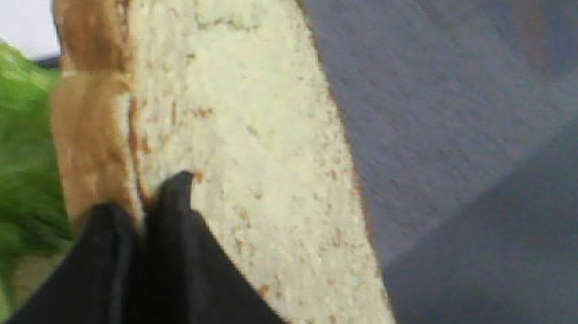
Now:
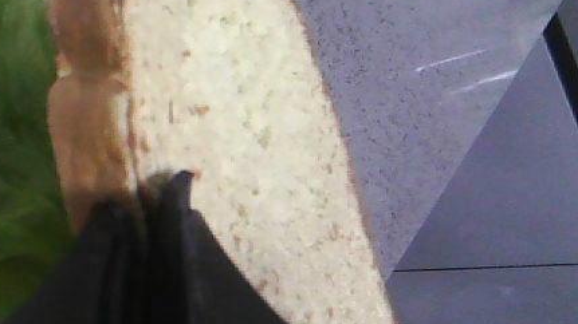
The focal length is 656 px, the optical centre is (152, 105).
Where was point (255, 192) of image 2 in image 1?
moved
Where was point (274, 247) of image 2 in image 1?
moved
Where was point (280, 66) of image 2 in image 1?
moved
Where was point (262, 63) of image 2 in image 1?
moved
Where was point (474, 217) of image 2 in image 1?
out of view
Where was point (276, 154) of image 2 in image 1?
moved
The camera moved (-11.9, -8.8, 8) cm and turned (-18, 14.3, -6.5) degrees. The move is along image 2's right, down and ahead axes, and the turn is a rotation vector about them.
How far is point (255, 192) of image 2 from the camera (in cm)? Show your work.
In image 1: it moved, so can't triangulate
Depth by eye ~ 15.0 cm
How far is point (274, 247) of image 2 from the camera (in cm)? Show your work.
In image 1: it moved, so can't triangulate
Depth by eye ~ 15.1 cm
